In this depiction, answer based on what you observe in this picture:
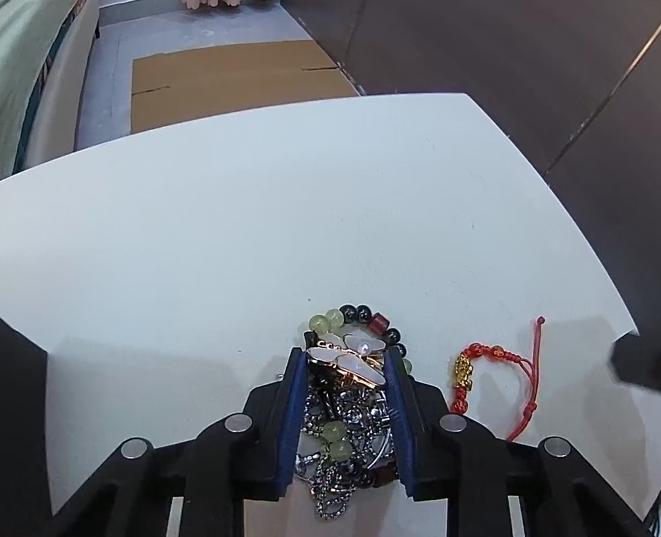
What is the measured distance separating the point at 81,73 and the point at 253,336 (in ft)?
3.346

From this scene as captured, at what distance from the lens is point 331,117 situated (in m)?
0.216

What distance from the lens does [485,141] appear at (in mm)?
243

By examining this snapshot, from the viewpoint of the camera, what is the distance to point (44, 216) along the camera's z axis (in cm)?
13.8

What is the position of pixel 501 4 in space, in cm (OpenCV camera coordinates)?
(33.6, -53.0, 48.6)

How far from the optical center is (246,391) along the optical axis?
127 millimetres

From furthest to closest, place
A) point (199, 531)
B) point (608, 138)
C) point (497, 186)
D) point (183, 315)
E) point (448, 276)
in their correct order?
1. point (608, 138)
2. point (497, 186)
3. point (448, 276)
4. point (183, 315)
5. point (199, 531)

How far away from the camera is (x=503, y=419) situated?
14.1cm

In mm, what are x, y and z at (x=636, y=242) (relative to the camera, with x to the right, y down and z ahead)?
(511, -44, 417)

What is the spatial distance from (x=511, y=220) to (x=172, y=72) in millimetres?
1105

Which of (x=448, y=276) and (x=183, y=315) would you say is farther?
(x=448, y=276)

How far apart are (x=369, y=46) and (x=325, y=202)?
0.967 metres

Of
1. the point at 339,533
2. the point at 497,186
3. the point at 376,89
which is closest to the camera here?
the point at 339,533

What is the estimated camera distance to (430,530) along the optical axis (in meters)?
0.111

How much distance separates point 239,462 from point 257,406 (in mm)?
20

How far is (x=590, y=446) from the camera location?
13.8 cm

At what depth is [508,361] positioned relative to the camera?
0.512 feet

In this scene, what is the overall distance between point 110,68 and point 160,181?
3.826 ft

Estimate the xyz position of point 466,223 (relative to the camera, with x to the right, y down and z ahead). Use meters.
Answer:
(0.079, -0.027, 0.194)

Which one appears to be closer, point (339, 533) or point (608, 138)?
point (339, 533)

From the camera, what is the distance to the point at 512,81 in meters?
0.551

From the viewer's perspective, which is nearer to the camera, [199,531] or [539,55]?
[199,531]

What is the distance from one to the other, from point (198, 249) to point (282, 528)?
0.123m
